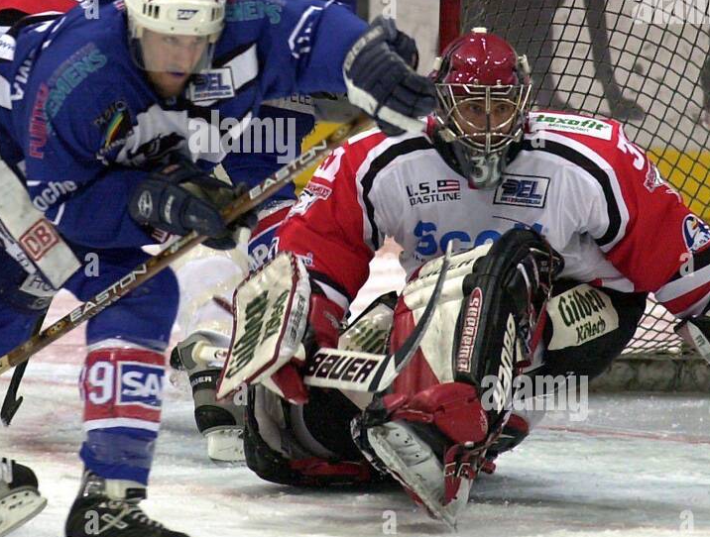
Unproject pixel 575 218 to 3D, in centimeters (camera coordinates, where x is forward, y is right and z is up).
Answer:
(751, 41, 9)

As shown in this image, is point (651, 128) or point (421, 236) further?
point (651, 128)

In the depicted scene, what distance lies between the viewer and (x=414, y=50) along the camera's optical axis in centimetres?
622

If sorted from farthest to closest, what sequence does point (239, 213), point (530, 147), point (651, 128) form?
point (651, 128) → point (530, 147) → point (239, 213)

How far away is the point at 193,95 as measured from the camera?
6284 mm

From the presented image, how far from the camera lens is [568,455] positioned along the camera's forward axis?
8.31 metres

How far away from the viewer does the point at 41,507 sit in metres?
6.41

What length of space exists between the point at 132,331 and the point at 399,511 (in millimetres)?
1176

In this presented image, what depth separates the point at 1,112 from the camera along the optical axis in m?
6.59

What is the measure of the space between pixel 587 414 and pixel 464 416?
7.52 feet

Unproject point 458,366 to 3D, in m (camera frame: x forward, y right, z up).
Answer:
(6.84, 0.17, -0.16)

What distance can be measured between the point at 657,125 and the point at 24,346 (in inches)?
202

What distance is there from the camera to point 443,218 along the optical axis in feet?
25.0

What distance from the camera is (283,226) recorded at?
7.85m

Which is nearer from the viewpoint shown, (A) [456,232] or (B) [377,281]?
(A) [456,232]

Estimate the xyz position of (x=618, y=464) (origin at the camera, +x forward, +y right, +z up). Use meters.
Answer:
(8.16, 0.53, -0.39)

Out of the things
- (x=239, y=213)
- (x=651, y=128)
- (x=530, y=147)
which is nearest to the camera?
(x=239, y=213)

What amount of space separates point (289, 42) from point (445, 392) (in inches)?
34.0

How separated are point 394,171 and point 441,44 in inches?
58.4

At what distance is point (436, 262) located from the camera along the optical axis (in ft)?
23.5

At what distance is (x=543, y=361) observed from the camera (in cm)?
755

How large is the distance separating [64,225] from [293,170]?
37 centimetres

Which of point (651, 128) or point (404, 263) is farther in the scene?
point (651, 128)
